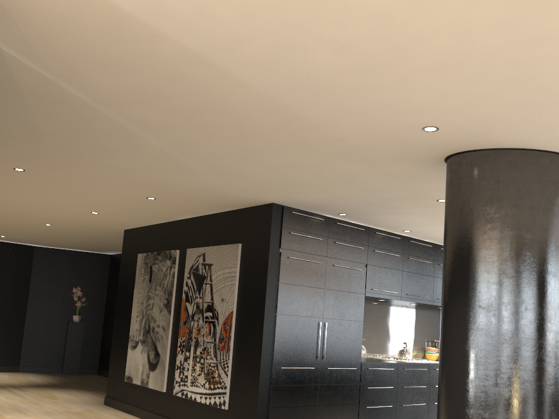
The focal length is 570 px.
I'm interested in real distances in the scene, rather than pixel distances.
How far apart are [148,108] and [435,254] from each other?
5.46 m

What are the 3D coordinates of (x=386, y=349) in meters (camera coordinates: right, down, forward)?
(1.57, 2.06, 8.23)

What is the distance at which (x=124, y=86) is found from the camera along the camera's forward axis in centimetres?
341

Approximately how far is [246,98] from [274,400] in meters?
3.68

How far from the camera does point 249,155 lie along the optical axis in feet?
15.1

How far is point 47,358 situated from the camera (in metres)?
12.2

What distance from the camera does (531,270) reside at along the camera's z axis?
3.77 m

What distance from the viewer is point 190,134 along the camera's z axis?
419cm

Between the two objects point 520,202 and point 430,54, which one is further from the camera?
point 520,202

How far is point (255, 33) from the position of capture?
8.80 ft

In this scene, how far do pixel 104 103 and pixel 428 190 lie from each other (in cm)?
296

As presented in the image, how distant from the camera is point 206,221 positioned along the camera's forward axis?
7.22 m

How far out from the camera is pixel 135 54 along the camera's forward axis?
2.99 m

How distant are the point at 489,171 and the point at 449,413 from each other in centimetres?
168

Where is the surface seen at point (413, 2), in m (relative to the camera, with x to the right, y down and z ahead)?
(0.54, -0.83, 2.35)

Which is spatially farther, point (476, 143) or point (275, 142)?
point (275, 142)

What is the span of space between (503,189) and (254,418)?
11.5 ft

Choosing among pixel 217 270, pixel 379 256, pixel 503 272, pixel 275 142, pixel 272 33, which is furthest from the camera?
pixel 379 256

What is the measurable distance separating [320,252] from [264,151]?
7.91ft

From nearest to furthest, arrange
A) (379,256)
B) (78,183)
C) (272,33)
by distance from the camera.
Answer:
(272,33), (78,183), (379,256)

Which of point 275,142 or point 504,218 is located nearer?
point 504,218

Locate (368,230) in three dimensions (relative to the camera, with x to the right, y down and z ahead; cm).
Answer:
(113, 27, 720)

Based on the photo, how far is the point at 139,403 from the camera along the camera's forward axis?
7720 millimetres
